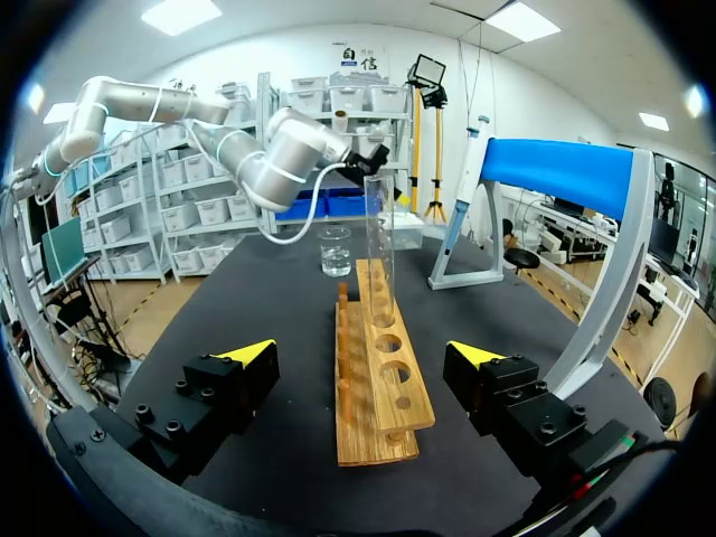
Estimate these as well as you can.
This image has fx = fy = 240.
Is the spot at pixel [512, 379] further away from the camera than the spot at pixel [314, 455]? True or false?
False
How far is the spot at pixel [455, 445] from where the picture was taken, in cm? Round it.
15 cm
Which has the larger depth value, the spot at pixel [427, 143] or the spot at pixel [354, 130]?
The spot at pixel [427, 143]
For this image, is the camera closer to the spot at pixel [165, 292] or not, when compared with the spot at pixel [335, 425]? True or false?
False
